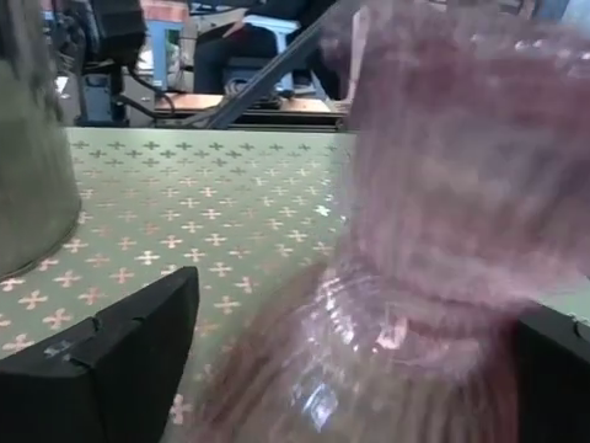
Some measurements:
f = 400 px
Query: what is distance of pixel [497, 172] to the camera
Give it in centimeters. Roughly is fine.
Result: 6 centimeters
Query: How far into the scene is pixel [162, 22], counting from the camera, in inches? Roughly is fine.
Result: 53 inches
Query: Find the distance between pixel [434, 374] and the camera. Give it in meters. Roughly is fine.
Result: 0.08 meters
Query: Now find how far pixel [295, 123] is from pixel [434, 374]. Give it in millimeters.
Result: 569 millimeters
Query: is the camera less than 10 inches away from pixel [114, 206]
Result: Yes
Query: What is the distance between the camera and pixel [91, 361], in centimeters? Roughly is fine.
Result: 6 centimeters
